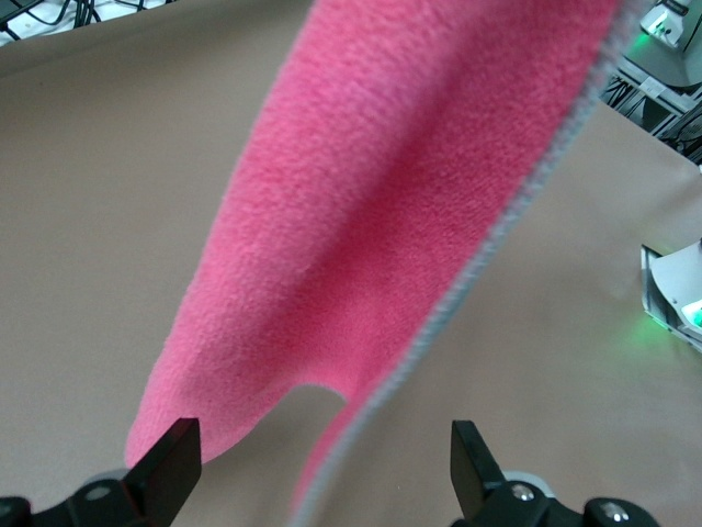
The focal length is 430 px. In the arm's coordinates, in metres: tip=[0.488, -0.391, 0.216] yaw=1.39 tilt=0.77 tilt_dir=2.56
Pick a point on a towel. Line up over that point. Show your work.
Towel: pixel (384, 220)
Going straight down, the gripper lands at: (244, 498)
Gap right in the picture ≈ 0.004 m
Gap up in the picture ≈ 0.063 m
Picture right, in the arm's axes = (cos(yaw), sin(yaw)) = (cos(1.39), sin(1.39)) = (0.180, 0.984)
Picture up, in the arm's axes = (-sin(yaw), cos(yaw)) = (-0.984, 0.180)
Move = gap right × picture right + gap up × picture up = 0.004 × (0.180, 0.984) + 0.063 × (-0.984, 0.180) = (-0.061, 0.015) m
Goal = tip + move = (0.488, -0.391) + (-0.061, 0.015) = (0.427, -0.376) m
Distance to move = √((-0.061)² + 0.015²) = 0.063 m
Lined up already (within 0.02 m)? 0.063 ≥ 0.02, so no
